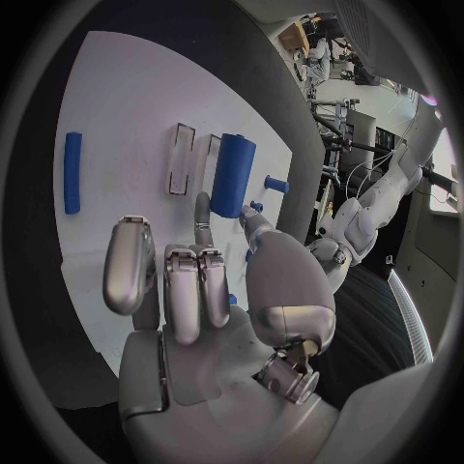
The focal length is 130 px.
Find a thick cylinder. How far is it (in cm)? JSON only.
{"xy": [236, 157], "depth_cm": 10.3}
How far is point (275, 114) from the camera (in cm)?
20.2
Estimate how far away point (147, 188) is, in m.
0.110
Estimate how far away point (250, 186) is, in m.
0.197
